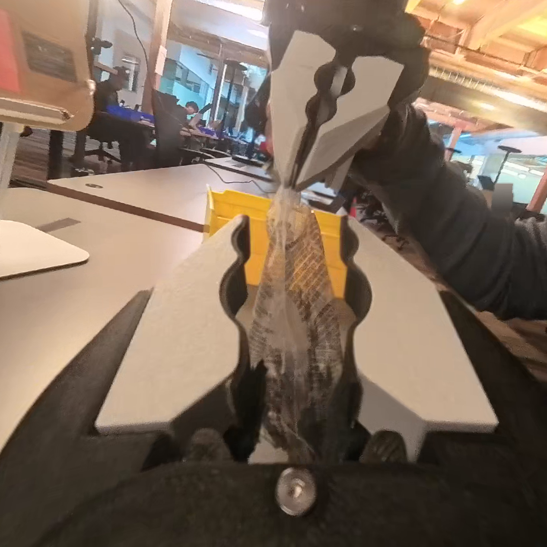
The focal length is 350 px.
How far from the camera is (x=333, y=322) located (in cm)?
12.8

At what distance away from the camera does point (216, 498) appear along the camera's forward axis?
2.05 inches

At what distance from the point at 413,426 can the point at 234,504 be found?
3.4 centimetres

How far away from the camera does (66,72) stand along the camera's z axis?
17.75 inches

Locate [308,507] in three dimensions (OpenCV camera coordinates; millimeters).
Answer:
(6, 35, 54)

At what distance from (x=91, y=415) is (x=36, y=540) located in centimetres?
1.9

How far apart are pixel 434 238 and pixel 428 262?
0.047 m

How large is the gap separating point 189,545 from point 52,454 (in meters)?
0.030

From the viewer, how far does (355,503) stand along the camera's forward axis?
5.0 cm

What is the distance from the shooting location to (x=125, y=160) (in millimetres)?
4057

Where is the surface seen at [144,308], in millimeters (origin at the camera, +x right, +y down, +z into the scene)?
(-32, 8, 91)

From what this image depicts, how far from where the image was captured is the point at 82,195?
2.402 ft

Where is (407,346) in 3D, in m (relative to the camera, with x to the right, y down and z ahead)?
(0.031, 0.016, 0.077)

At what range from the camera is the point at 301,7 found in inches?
7.67

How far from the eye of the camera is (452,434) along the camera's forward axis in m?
0.061

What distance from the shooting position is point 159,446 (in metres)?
0.064
